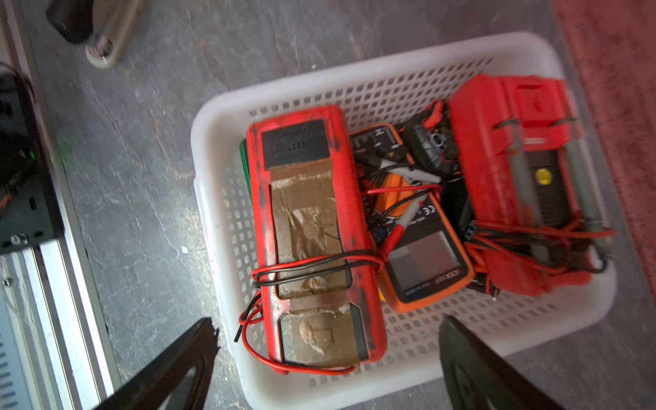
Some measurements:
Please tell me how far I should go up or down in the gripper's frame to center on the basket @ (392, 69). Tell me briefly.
Roughly 9 cm up.
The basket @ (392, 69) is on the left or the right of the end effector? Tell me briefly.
Right for the basket @ (392, 69).
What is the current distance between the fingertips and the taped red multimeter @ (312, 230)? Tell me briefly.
Around 8 cm to the taped red multimeter @ (312, 230).
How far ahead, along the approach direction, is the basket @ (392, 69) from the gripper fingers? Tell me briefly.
Approximately 17 cm.
